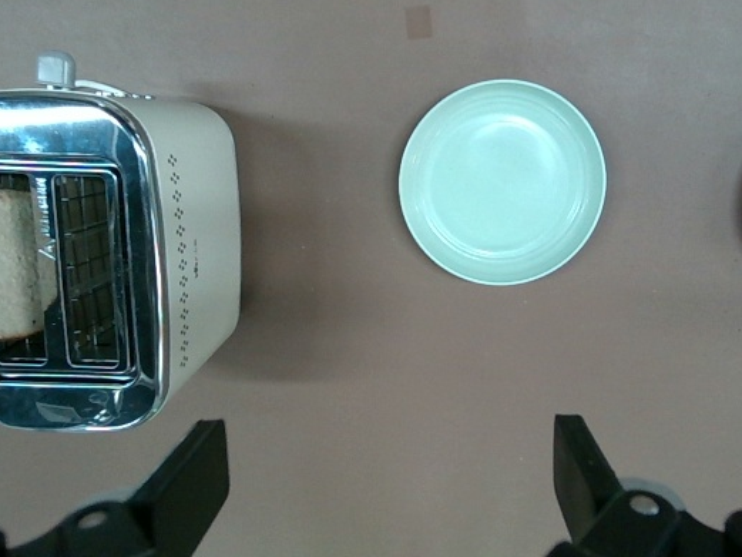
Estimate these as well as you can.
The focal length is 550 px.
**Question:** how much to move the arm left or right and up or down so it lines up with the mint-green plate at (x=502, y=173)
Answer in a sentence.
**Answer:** The move is 8.1cm right and 7.6cm up.

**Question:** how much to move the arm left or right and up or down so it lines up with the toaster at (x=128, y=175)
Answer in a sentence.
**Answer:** The move is 19.2cm left and 7.4cm up.

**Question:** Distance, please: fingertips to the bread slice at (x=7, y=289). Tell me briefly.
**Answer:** 34.7cm.

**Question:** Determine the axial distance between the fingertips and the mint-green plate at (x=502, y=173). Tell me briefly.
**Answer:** 38.7cm more.

